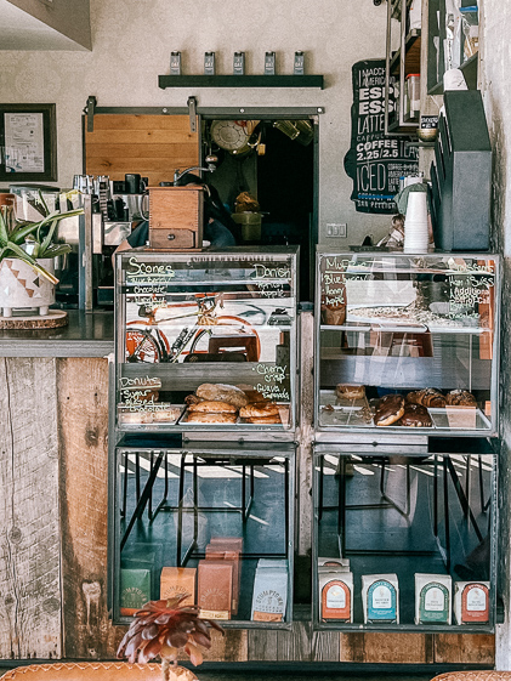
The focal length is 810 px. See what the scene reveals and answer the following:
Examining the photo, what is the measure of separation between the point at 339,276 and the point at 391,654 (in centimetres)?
135

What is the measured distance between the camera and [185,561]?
2.76 metres

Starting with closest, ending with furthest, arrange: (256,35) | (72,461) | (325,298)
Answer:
(325,298) → (72,461) → (256,35)

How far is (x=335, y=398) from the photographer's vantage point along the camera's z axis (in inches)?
99.8

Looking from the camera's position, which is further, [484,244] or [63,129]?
[63,129]

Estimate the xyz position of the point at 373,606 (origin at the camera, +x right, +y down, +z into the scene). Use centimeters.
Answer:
(37, 81, 259)

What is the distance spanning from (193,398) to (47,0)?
3.97m

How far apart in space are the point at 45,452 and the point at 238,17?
475 centimetres

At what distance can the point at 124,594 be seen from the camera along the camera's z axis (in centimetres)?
270

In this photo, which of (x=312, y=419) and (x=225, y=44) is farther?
(x=225, y=44)

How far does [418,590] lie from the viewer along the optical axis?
258 centimetres

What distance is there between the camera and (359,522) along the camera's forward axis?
287 centimetres

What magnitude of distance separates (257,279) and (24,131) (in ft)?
16.0

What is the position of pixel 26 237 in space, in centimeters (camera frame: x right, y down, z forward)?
(-79, -36, 280)

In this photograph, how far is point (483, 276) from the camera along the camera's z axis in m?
2.34

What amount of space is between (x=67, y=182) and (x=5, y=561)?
4.36m

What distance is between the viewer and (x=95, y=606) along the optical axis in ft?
9.39

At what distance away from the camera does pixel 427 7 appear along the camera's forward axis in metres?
4.32

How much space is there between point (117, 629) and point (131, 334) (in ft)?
3.48

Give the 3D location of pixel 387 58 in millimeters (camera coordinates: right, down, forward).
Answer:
(999, -2126, 5851)

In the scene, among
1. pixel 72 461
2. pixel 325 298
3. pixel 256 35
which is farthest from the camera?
pixel 256 35

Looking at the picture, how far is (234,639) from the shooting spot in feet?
9.37

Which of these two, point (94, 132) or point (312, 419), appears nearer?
point (312, 419)
